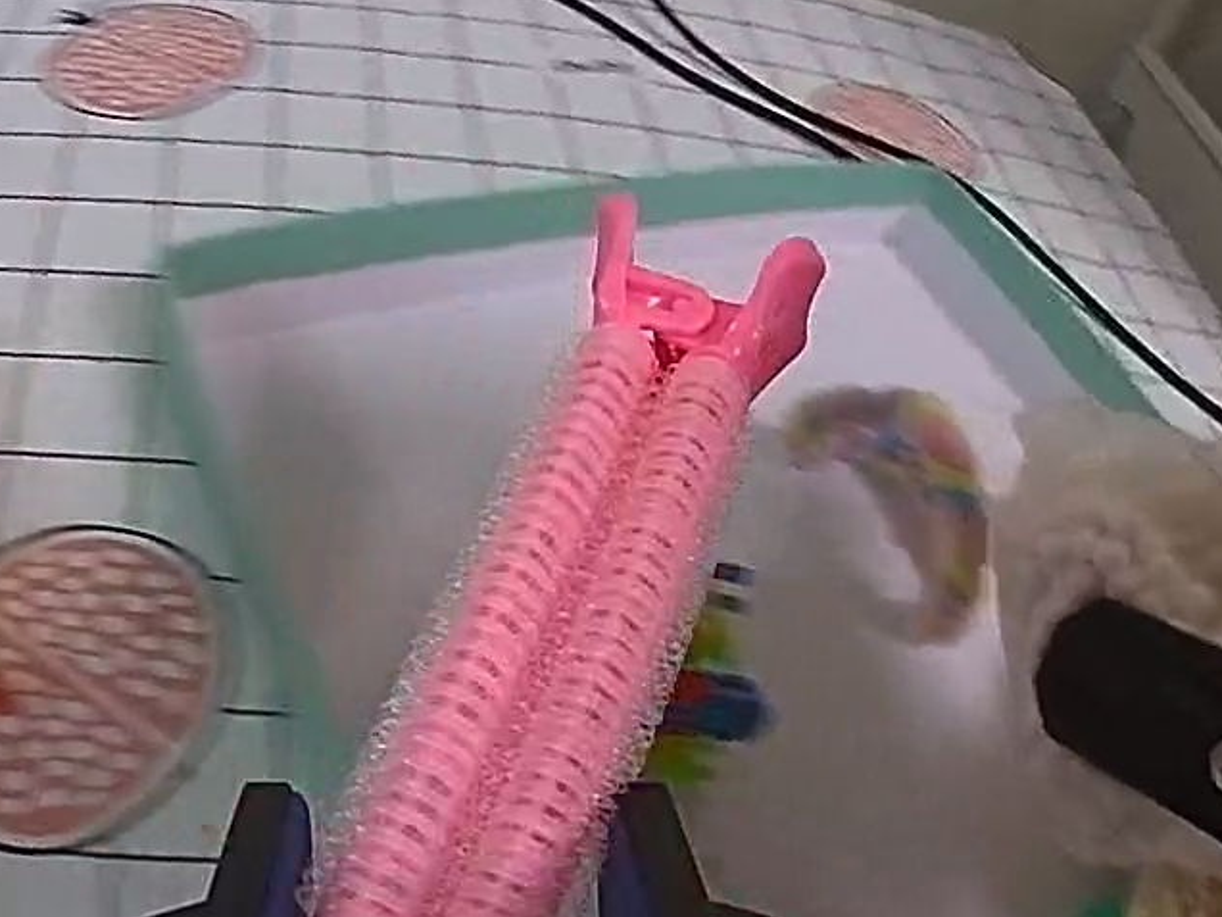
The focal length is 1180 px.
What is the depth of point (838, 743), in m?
0.224
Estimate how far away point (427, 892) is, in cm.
10.7
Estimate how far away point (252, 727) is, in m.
0.210
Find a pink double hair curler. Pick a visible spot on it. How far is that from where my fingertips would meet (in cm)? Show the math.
Where the fingertips would meet: pixel (440, 825), depth ≈ 13.1 cm
Pink double hair curler: pixel (506, 743), depth ≈ 11.5 cm
Forward = object depth - fingertip depth = 11.5 - 13.1 = -1.6 cm
Right of the fingertips ≈ 0.7 cm
Down from the fingertips ≈ -1.2 cm
Distance = √(forward² + right² + down²) = √((-1.6)² + 0.7² + (-1.2)²) = 2.1 cm
